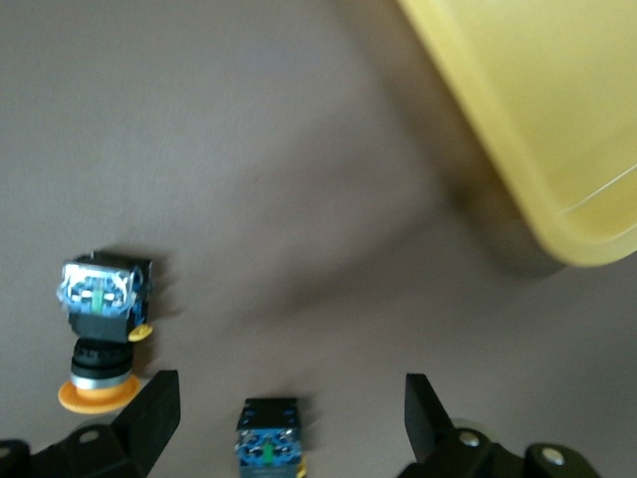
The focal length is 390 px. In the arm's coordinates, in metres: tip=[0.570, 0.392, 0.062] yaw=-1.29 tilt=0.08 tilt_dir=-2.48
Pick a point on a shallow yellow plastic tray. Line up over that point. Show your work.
Shallow yellow plastic tray: pixel (540, 72)
Spot straight below the gripper: (298, 321)
Error right in the image ≈ 0.134 m
Error up in the image ≈ 0.138 m
Image right, in the arm's axes = (cos(yaw), sin(yaw)) = (cos(-1.29), sin(-1.29)) = (0.277, -0.961)
Image up, in the arm's axes = (-sin(yaw), cos(yaw)) = (0.961, 0.277)
Move = error right * image right + error up * image up = 0.134 * (0.277, -0.961) + 0.138 * (0.961, 0.277) = (0.170, -0.091) m
New position = tip + move = (0.570, 0.392) + (0.170, -0.091) = (0.740, 0.301) m
Distance to move = sqrt(0.170^2 + (-0.091)^2) = 0.193 m
Lined up before moving (within 0.02 m)? 0.193 >= 0.02, so no
